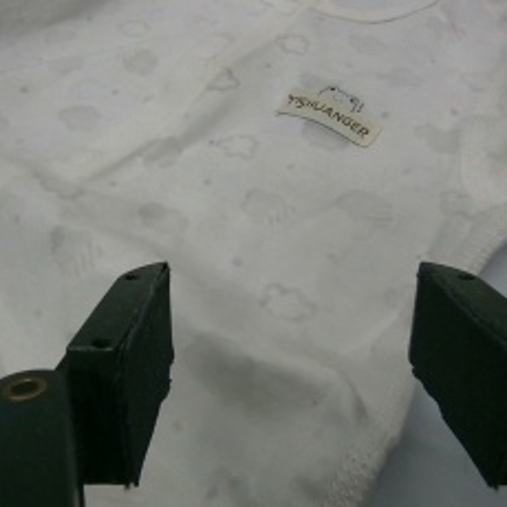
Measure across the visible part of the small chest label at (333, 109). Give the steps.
True span ≈ 4.0 cm
Edge pixels: (290, 92), (378, 128)
Span in pixels = sqrt((378 - 290)^2 + (128 - 92)^2) = 95 px
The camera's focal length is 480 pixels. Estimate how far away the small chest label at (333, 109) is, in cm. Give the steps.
Distance from the camera = focal length * true span / span in pixels = 480 * 4.0 / 95 = 20.2 cm
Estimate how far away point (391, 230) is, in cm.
15.6
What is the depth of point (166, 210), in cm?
16.9
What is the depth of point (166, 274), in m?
0.098
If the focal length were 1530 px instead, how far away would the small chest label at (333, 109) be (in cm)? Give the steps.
Distance from the camera = focal length * true span / span in pixels = 1530 * 4.0 / 95 = 64.4 cm
